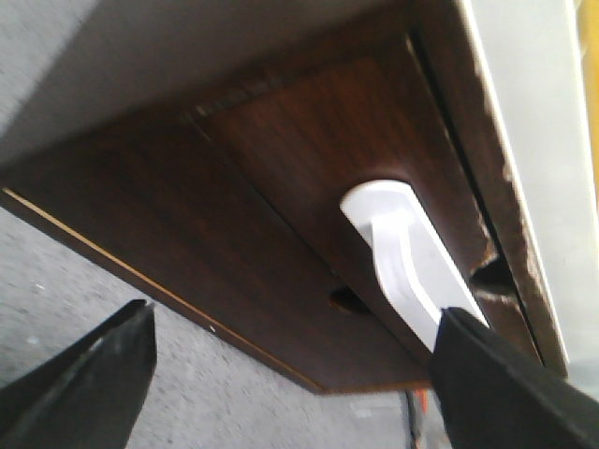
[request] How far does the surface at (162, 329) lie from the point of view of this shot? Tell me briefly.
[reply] Estimated at 287 mm.
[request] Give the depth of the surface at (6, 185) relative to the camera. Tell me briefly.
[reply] Roughly 205 mm.
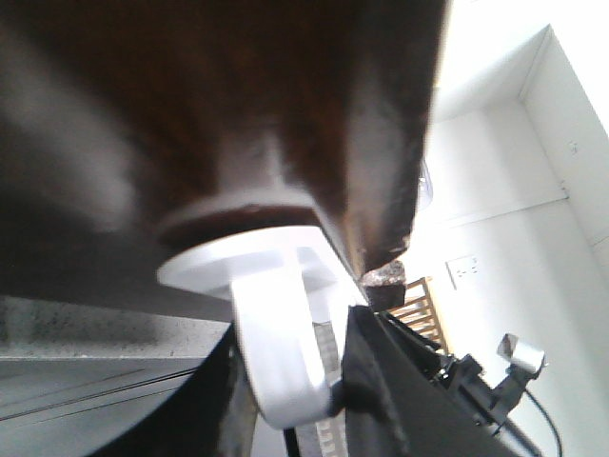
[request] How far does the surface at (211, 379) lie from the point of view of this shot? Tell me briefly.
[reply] Estimated at 86 mm.
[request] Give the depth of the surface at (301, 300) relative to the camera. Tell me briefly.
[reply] Roughly 93 mm.
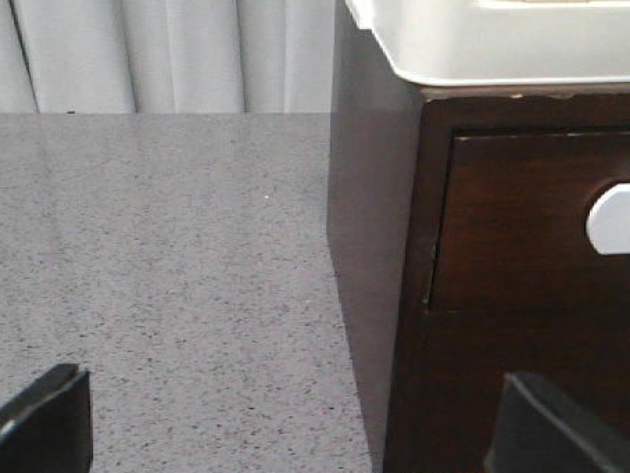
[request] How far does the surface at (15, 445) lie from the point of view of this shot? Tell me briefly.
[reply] Estimated at 86 mm.
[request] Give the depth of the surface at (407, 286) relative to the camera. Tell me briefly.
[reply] Roughly 281 mm.
